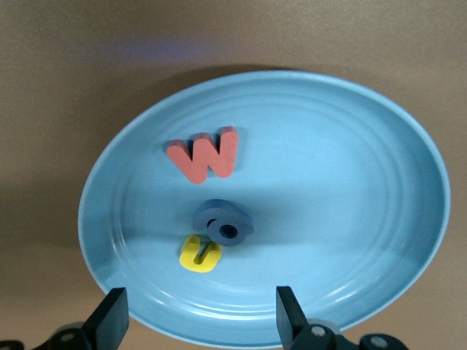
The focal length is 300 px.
- Move the jaws to point at the dark blue letter near 221,223: how far each way, in centimetres?
= right by 1.1 and up by 3.7
- What is the lateral distance, with direction, from the gripper tips to the yellow letter near 197,265, in centimetres?
= left by 0.4
- hmm, the light blue plate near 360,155... left of my hand or right?
= right
